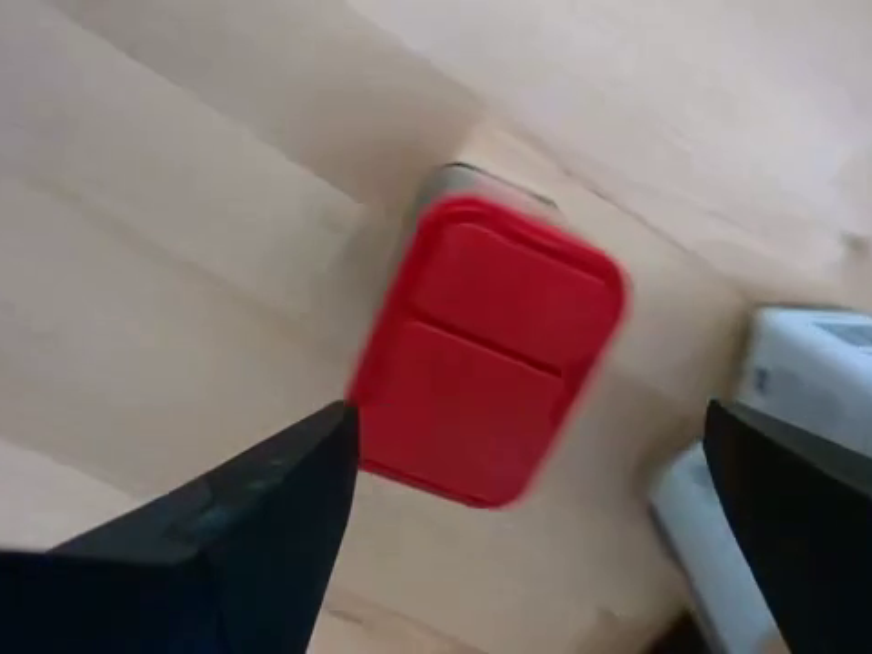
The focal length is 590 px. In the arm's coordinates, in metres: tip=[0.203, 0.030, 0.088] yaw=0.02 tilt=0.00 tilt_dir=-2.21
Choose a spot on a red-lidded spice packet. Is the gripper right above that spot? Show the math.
Red-lidded spice packet: at (487, 349)
Where the gripper would land: (537, 368)
Offset right in the image ≈ -0.011 m
Offset up in the image ≈ 0.005 m
Image right, in the arm's axes = (cos(yaw), sin(yaw)) = (cos(0.02), sin(0.02)) = (1.000, 0.020)
Image up, in the arm's axes = (-sin(yaw), cos(yaw)) = (-0.020, 1.000)
Move = offset right × image right + offset up × image up = -0.011 × (1.000, 0.020) + 0.005 × (-0.020, 1.000) = (-0.011, 0.005) m
Goal = tip + move = (0.203, 0.030) + (-0.011, 0.005) = (0.192, 0.035) m
Distance to move = √((-0.011)² + 0.005²) = 0.012 m
Lined up (within 0.02 m)? 0.012 < 0.02, so yes
